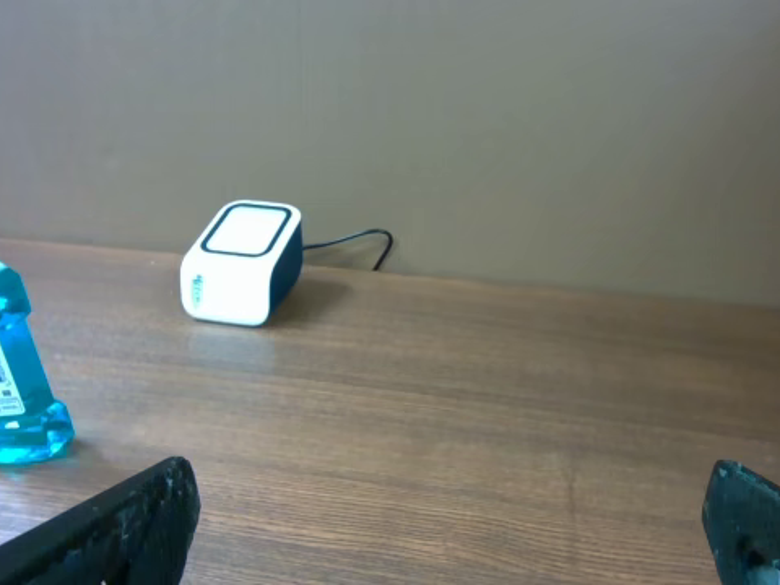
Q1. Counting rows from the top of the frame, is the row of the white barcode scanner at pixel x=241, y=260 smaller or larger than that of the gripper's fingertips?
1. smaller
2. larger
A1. 1.

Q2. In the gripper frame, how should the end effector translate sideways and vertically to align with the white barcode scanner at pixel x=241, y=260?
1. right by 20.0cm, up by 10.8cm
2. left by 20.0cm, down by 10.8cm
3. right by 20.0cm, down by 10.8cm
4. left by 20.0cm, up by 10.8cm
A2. 2.

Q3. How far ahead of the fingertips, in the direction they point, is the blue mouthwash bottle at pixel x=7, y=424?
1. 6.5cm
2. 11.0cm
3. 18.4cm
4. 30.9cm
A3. 3.

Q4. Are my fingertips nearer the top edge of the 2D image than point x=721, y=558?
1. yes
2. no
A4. 1.

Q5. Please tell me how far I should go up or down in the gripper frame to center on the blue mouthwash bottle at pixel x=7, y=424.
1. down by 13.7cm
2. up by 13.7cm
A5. 1.

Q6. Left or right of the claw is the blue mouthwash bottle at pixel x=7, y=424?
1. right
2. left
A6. 2.

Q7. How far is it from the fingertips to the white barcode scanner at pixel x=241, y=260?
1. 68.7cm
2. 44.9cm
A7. 2.

